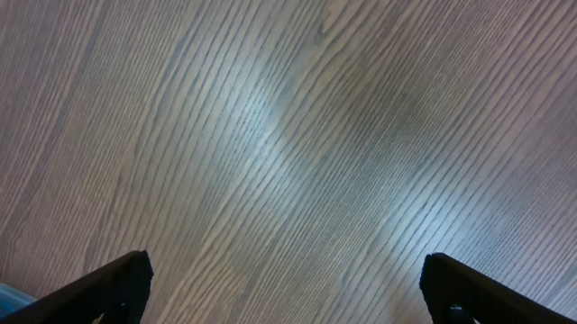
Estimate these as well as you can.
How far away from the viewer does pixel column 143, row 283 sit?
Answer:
It's about 91 mm away.
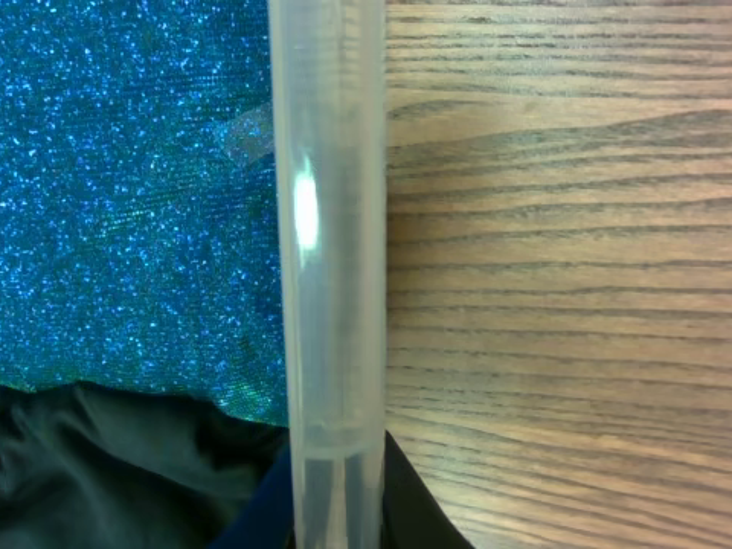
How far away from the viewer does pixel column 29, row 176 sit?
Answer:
It's about 166 mm away.
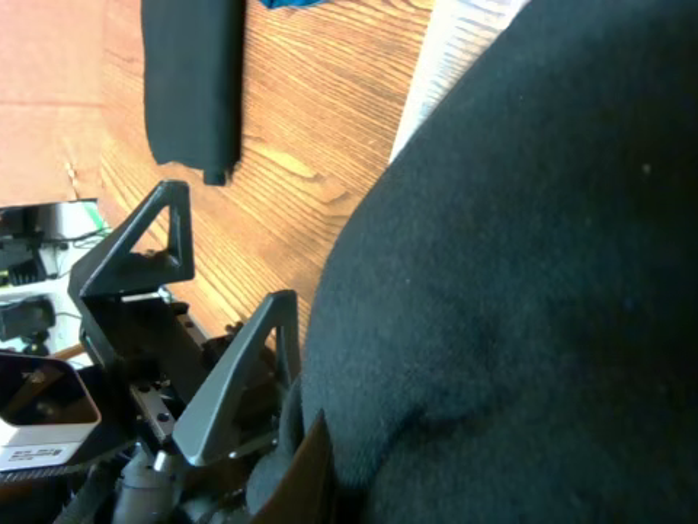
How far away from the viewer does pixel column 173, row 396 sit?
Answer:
It's about 241 mm away.
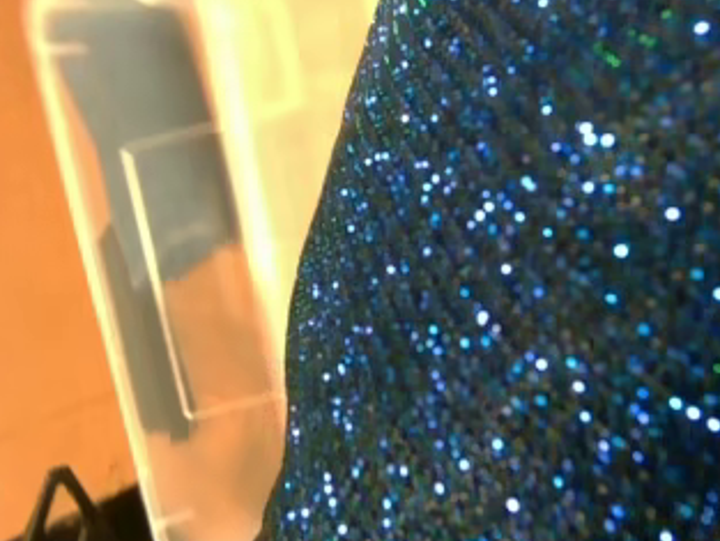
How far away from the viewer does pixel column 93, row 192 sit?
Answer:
It's about 482 mm away.
